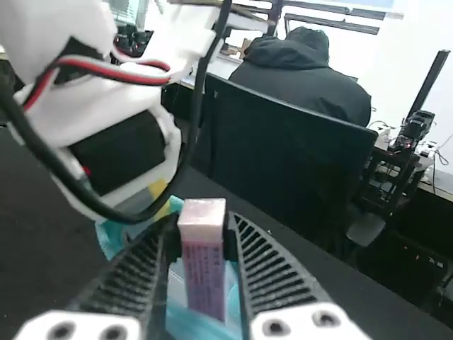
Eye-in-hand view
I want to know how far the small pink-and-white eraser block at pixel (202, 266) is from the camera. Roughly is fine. 13 centimeters.
